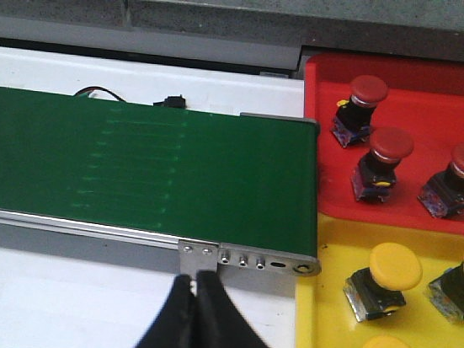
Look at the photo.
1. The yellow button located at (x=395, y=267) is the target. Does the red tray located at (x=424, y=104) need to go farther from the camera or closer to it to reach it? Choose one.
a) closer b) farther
a
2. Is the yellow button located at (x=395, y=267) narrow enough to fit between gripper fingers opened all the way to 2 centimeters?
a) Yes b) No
b
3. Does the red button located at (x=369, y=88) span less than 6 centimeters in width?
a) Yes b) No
a
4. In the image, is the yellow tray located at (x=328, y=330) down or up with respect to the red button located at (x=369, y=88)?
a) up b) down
b
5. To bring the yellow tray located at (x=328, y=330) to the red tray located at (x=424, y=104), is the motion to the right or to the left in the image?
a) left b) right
b
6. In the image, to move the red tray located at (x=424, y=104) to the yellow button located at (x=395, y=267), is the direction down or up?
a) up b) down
b
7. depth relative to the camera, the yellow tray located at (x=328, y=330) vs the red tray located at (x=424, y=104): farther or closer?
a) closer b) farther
a
